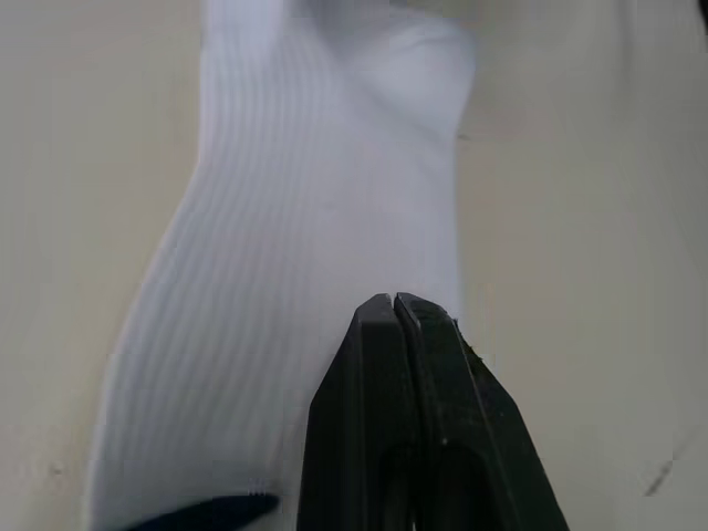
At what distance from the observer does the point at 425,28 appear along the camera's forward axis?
16.0cm

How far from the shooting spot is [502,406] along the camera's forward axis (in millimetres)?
63

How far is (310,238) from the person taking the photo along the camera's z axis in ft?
0.360

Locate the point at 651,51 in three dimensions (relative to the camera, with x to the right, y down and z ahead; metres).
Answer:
(0.130, -0.094, 0.191)

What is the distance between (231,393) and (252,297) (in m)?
0.022

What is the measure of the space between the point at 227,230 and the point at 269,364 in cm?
3.6

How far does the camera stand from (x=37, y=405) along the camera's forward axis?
0.100m

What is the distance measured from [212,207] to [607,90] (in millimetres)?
163

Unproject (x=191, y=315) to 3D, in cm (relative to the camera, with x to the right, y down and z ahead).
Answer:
(-3.5, 1.1, 9.4)

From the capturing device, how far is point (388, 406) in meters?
0.060

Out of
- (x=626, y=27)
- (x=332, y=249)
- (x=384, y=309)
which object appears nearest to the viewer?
(x=384, y=309)

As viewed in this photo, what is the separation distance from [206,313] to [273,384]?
22 millimetres

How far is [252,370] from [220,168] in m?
0.059

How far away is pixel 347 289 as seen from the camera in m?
0.102

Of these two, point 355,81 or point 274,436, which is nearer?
point 274,436

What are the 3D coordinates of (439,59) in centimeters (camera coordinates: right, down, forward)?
(3.0, -7.3, 15.5)

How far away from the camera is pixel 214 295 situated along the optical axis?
9.7 centimetres

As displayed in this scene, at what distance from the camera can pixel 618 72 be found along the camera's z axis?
0.183 m

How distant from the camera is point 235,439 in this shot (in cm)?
8.4

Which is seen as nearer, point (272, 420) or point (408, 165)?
point (272, 420)

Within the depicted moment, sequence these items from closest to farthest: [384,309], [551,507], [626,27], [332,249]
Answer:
[551,507] < [384,309] < [332,249] < [626,27]

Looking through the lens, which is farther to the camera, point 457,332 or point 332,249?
point 332,249
